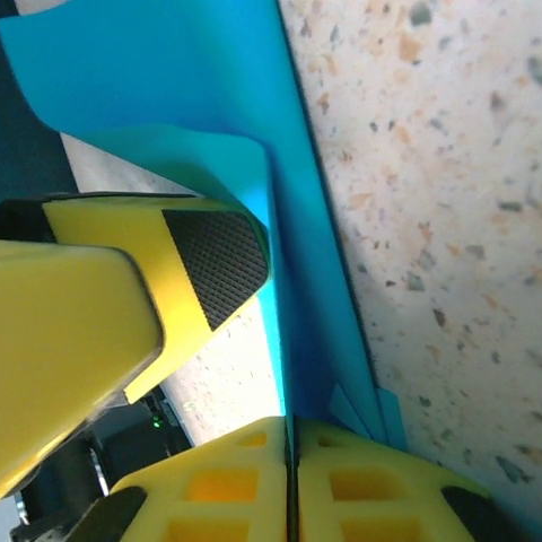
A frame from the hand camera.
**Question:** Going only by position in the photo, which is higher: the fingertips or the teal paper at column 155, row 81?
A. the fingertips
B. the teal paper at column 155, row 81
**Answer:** B. the teal paper at column 155, row 81

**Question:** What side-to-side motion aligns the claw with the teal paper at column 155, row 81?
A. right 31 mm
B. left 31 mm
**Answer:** B. left 31 mm

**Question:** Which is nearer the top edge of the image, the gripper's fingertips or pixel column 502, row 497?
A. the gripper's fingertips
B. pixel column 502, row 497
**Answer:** A. the gripper's fingertips

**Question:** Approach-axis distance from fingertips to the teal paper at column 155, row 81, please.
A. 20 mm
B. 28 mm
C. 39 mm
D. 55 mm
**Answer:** C. 39 mm

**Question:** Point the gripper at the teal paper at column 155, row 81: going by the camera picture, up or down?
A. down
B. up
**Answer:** B. up

